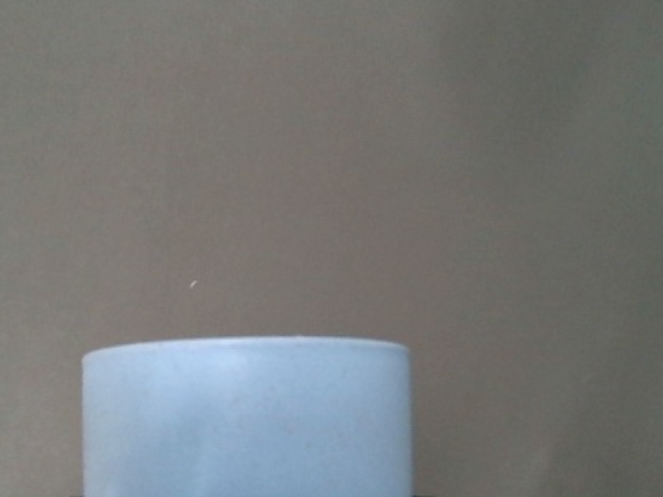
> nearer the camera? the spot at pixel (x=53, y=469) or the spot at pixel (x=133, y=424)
the spot at pixel (x=133, y=424)
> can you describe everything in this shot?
a smooth, light blue cylindrical object, maybe a cup, pokes up from the bottom edge, left of centre. behind it is a plain grey-brown surface with a tiny white mark on it and some faint darker shading toward the right.
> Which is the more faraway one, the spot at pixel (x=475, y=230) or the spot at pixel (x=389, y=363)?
the spot at pixel (x=475, y=230)
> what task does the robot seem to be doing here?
unclear, maybe approaching a light blue object
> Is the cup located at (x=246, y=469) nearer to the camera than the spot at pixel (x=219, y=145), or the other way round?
the cup located at (x=246, y=469)
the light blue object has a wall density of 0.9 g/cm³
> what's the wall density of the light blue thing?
0.9 g/cm³
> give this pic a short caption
pale blue rounded object against a grey-brown backdrop
